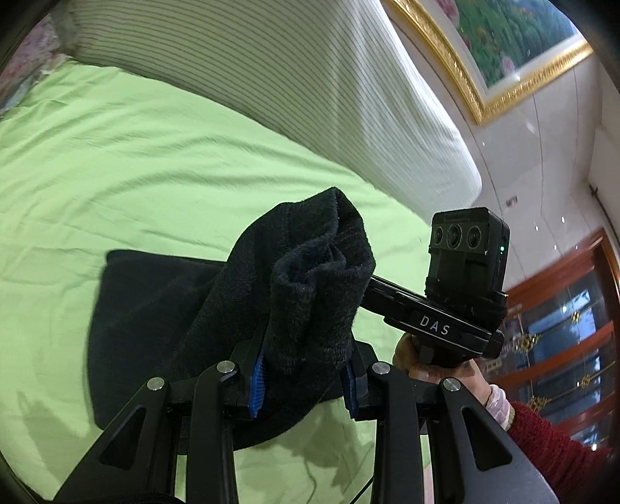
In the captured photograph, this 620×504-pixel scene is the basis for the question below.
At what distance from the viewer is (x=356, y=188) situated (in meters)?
0.59

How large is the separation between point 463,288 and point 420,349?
0.06m

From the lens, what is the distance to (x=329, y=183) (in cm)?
53.3

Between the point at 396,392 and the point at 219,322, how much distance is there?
0.311 ft

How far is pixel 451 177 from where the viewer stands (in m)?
0.77

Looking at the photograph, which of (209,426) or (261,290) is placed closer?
(209,426)

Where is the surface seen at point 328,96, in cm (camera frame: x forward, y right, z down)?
(41.2, 4.3, -33.5)

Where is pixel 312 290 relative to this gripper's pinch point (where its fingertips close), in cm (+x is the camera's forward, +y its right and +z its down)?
(-4.9, 0.2, -2.4)

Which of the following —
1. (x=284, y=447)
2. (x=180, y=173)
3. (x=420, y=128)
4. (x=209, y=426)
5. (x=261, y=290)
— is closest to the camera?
(x=209, y=426)

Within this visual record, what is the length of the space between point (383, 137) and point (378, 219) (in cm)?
22.4

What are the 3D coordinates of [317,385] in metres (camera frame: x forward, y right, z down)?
(0.088, 0.004, 0.052)

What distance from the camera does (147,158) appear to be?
0.956 ft

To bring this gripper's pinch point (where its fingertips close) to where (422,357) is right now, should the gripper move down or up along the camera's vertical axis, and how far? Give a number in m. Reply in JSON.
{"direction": "down", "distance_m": 0.038}

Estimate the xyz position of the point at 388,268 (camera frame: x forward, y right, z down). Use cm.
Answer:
(54.2, 19.2, 2.3)

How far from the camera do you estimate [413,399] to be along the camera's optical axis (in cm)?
6.2

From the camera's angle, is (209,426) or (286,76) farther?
(286,76)

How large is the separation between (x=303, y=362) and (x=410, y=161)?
0.72m

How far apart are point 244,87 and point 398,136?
41.7 cm

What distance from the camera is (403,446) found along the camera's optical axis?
44 millimetres

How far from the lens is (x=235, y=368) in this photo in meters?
0.08

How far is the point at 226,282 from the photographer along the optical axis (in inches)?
4.83

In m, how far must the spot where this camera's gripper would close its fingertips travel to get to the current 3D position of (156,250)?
0.23

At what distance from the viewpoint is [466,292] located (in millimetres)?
133

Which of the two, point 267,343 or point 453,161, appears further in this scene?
point 453,161

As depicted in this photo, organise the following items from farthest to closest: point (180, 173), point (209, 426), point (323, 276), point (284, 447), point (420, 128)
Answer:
point (420, 128) → point (180, 173) → point (284, 447) → point (323, 276) → point (209, 426)

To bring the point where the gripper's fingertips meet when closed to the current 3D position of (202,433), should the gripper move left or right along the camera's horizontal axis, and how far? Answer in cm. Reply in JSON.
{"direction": "left", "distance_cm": 2.9}

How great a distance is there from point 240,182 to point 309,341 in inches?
11.81
